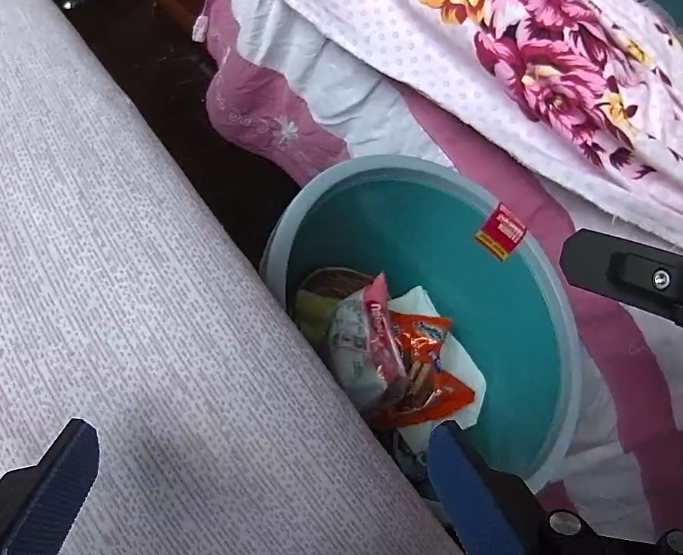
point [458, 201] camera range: 33.9 centimetres
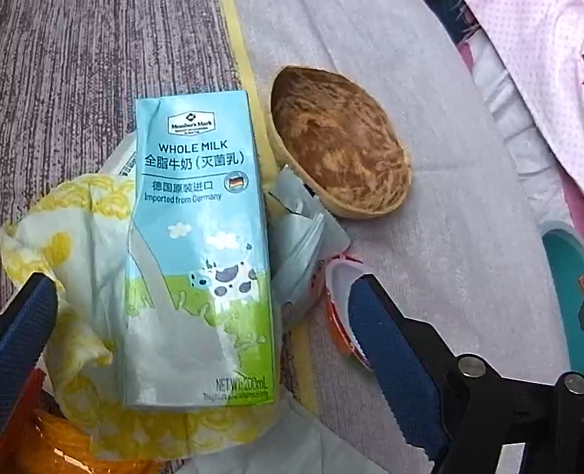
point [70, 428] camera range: 14.9 centimetres
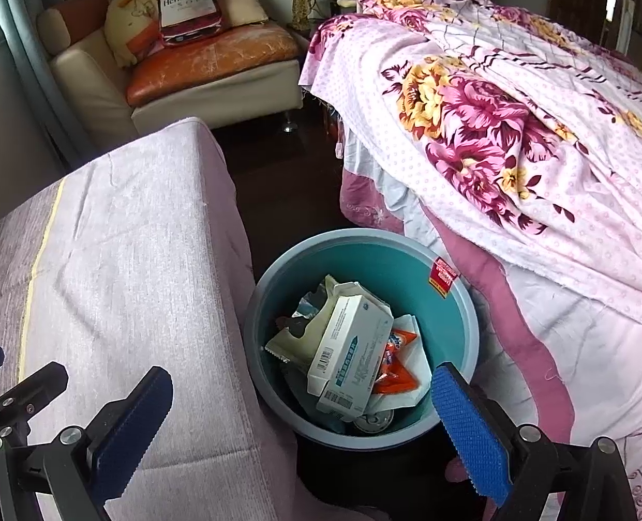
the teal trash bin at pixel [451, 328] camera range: 33.3 centimetres
